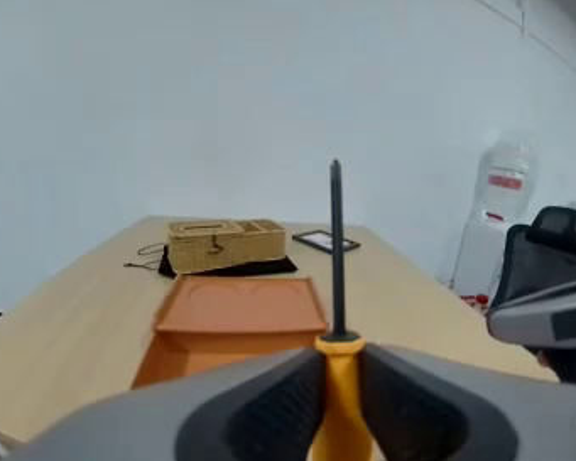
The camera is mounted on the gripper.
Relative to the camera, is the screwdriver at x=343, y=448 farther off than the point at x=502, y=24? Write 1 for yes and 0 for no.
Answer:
0
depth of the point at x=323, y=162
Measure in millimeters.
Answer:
1095 mm
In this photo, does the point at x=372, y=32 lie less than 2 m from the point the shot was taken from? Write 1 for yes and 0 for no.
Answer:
1
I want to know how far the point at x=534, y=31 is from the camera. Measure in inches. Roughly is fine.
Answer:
37 in
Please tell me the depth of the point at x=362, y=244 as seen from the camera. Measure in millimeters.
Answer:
915 mm
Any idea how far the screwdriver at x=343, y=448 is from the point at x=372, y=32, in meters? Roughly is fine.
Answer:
1.37 m
